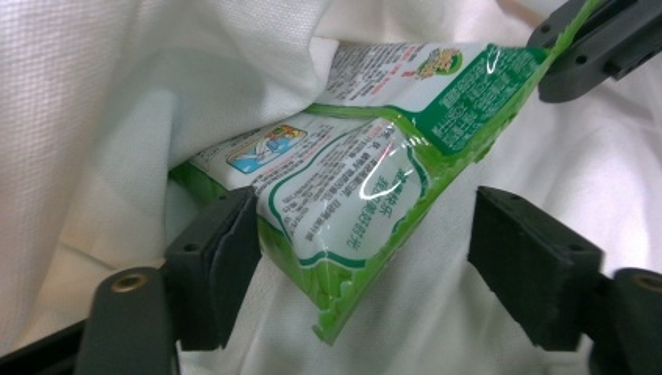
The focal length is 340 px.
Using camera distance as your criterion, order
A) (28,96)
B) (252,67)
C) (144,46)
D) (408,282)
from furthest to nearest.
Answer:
(408,282)
(252,67)
(144,46)
(28,96)

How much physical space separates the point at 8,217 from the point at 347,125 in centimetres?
9.0

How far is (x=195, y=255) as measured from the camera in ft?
0.22

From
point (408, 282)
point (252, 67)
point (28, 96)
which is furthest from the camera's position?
point (408, 282)

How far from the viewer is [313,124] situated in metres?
0.13

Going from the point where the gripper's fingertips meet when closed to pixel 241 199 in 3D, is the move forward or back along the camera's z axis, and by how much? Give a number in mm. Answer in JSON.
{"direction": "back", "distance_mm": 24}

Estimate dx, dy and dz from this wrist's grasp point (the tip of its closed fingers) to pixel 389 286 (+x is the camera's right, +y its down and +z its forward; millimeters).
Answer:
(13, 31, 20)

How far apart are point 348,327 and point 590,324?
0.08 m

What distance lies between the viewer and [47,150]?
6.7cm

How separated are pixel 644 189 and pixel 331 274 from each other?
0.17 m

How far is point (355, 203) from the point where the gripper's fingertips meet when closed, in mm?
15

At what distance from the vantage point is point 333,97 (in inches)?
5.15

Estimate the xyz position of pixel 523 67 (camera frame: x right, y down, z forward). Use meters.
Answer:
(0.060, -0.037, 0.105)

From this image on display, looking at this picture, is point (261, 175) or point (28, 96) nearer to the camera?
point (28, 96)

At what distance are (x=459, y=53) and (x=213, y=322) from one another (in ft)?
0.31

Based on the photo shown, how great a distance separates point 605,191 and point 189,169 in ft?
0.63

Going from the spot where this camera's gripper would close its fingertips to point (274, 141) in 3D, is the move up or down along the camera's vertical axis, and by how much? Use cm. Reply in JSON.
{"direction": "up", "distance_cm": 2.5}

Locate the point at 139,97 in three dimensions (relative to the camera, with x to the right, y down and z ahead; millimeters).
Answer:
(-61, -29, 107)

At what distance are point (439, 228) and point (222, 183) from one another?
0.09 meters

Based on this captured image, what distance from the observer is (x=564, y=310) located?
0.207ft

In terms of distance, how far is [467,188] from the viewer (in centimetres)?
15.6

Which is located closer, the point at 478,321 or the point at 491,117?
the point at 491,117

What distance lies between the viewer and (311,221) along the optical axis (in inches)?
3.96

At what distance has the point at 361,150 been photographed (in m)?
0.11

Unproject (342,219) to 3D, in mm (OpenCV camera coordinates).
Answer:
(3, 9, 98)

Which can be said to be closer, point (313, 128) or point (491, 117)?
point (491, 117)

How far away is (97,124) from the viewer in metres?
0.08
